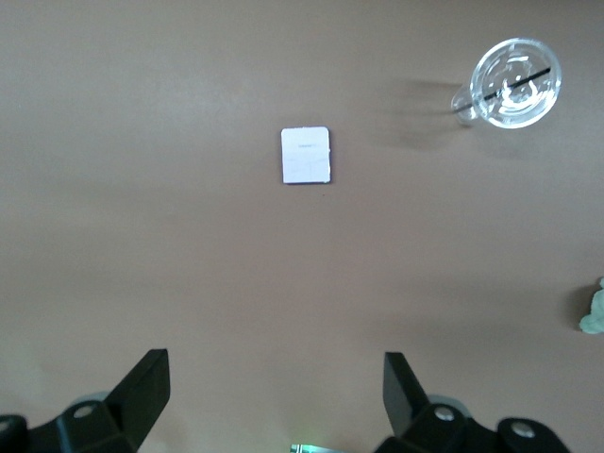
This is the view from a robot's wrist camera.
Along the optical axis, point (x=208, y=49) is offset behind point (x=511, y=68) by 17 centimetres.
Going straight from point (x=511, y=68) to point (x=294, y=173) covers 32 centimetres.
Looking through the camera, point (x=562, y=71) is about 53 centimetres away.
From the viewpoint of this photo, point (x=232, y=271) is 63 centimetres away.
